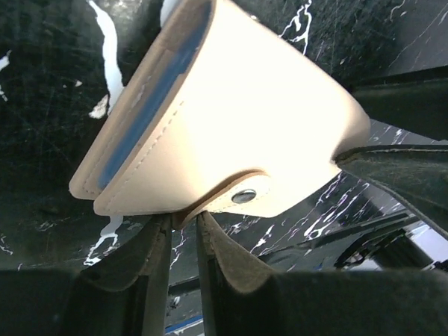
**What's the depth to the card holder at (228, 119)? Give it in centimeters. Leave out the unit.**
9.5

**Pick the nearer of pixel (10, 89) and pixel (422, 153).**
pixel (10, 89)

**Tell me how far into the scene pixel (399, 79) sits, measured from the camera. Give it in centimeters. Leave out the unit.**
14.2

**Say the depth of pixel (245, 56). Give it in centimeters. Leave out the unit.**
8.5

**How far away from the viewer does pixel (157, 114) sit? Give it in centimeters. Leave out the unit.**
8.4

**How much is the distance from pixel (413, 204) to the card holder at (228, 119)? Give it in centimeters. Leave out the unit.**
10.3

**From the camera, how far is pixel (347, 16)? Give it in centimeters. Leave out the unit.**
12.1

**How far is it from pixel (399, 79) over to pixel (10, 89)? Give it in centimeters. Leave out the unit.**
14.3

